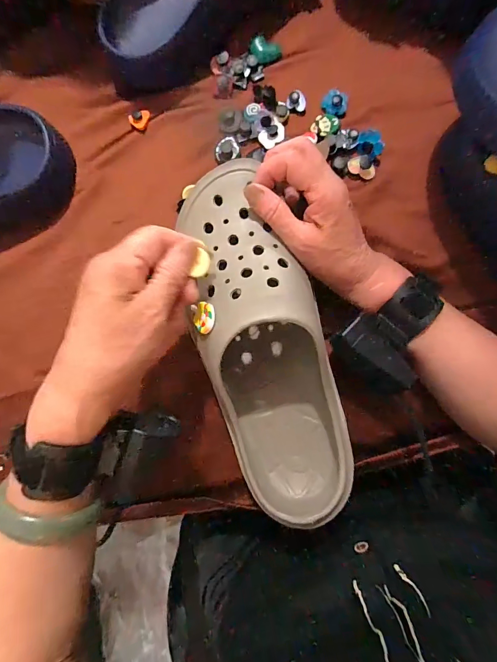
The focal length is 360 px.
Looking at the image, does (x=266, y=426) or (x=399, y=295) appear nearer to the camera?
(x=399, y=295)

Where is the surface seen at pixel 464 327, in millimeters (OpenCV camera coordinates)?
(174, -3, 278)

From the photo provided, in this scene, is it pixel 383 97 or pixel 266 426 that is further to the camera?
pixel 383 97

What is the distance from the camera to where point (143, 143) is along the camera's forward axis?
35.4 cm

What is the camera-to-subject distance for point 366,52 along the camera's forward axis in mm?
353

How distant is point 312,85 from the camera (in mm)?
366

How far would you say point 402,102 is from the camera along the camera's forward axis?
0.350 meters

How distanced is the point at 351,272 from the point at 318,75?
0.787 ft

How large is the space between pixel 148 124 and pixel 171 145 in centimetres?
3.0

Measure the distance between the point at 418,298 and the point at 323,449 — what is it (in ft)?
0.482

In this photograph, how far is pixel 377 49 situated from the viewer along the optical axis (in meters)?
0.349

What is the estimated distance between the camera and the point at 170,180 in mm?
357

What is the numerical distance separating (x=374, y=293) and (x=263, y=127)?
19.8cm

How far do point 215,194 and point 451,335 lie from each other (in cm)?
22.0

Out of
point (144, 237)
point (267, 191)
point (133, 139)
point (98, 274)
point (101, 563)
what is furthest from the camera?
point (101, 563)

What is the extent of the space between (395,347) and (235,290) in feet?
0.465

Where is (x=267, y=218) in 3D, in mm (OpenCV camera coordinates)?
(15, -86, 267)

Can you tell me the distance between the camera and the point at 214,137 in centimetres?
35.1

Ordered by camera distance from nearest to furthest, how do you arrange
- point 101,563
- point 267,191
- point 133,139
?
point 267,191, point 133,139, point 101,563

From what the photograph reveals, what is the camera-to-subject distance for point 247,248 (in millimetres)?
276

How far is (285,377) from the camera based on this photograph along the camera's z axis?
0.312 meters

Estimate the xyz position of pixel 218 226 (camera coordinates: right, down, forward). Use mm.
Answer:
(-23, -85, 286)

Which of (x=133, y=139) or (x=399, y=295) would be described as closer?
(x=399, y=295)
